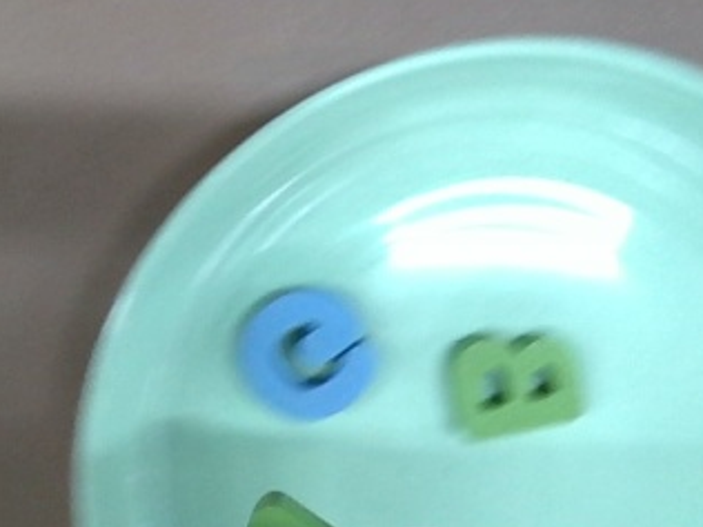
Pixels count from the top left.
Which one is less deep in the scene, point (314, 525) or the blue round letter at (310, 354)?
Point (314, 525) is closer.

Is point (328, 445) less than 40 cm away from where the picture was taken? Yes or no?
yes

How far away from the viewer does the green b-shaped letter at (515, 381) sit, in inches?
The depth is 8.1 in.

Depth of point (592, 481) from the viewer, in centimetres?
Somewhere near 21.3 cm.

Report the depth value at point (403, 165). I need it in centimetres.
That's 19.5 cm.

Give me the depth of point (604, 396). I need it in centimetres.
That's 21.1 cm.

